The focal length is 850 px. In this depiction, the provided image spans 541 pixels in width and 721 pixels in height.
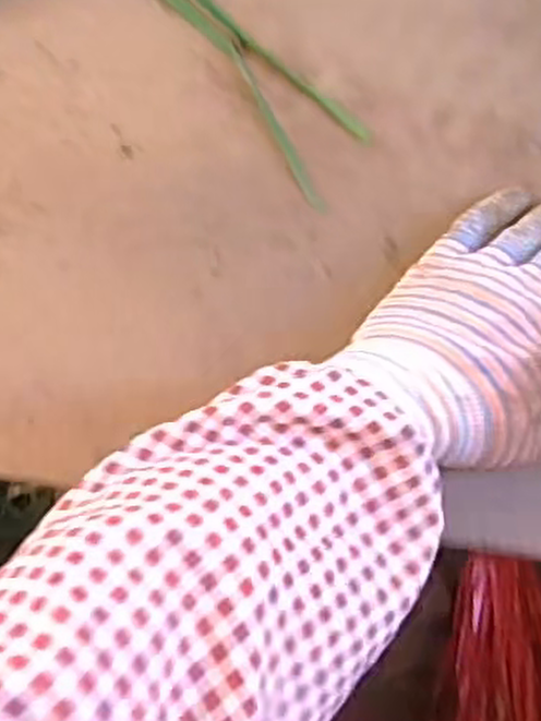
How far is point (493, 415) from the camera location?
1.196 feet

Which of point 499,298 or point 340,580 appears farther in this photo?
point 499,298

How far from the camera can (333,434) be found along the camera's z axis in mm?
319

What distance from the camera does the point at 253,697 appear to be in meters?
0.258

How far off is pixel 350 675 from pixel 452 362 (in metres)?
0.133

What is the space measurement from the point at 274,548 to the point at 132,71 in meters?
0.282

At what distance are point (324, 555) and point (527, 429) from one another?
12.0 centimetres

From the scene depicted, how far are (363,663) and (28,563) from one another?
12.2 cm

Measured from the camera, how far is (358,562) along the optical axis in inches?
12.07

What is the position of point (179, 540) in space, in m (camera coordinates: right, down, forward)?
(-0.029, 0.055, 0.265)

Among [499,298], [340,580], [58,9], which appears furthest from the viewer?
[58,9]

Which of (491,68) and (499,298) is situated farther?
(491,68)

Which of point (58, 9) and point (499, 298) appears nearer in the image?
point (499, 298)

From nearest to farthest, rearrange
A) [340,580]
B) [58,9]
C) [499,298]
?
[340,580] < [499,298] < [58,9]

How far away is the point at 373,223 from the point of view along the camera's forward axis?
43.2 cm

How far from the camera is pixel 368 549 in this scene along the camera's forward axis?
314mm

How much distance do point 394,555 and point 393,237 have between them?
0.175 m

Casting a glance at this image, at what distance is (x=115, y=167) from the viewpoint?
0.429 meters

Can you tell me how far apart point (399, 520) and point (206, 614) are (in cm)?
9.0

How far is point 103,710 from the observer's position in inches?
8.89

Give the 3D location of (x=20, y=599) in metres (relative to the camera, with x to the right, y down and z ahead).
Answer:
(-0.072, 0.067, 0.241)

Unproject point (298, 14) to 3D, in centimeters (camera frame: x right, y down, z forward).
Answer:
(1.5, -19.4, 46.2)

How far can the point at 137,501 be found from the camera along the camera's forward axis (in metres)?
0.276
